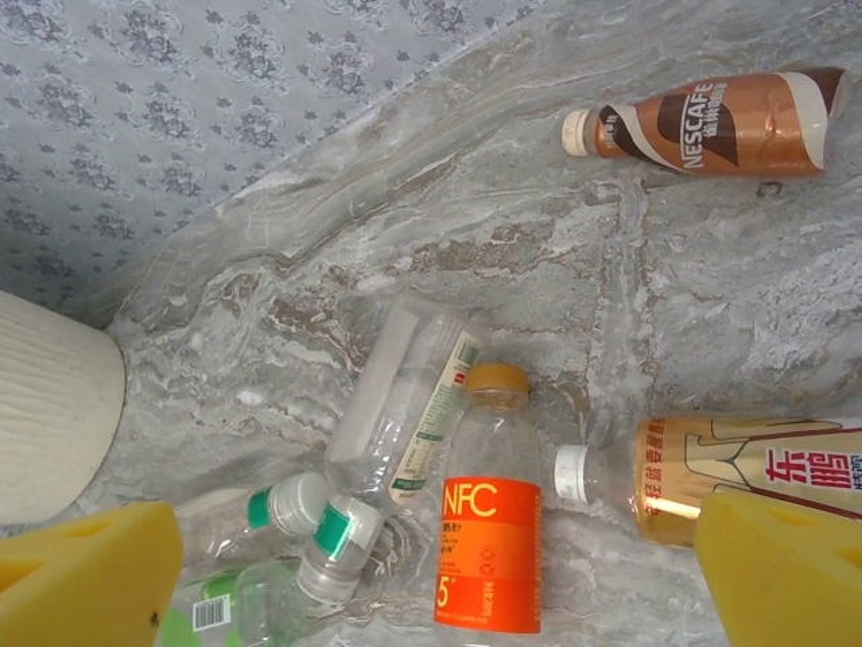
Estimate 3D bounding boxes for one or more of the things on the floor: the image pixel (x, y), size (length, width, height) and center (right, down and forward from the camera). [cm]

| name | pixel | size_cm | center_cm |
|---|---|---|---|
| orange label plastic bottle | [489, 578] | [7.4, 4.9, 6.3] | [4.0, 13.0, 29.9] |
| gold label plastic bottle | [765, 124] | [15.9, 4.6, 6.3] | [16.0, -11.9, 33.4] |

